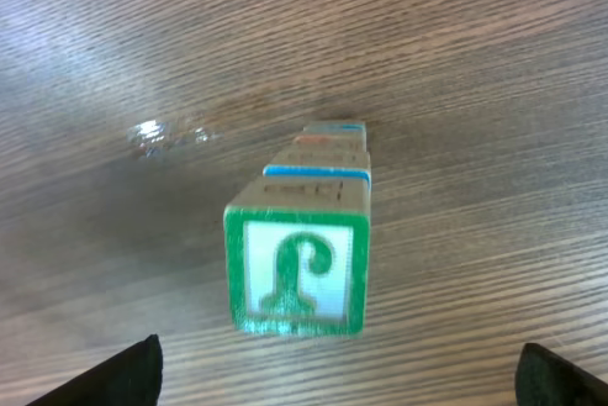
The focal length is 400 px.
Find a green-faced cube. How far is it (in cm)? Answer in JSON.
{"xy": [297, 217], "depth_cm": 8.0}
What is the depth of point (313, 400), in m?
0.29
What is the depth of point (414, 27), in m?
0.20
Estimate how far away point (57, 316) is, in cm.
27.6
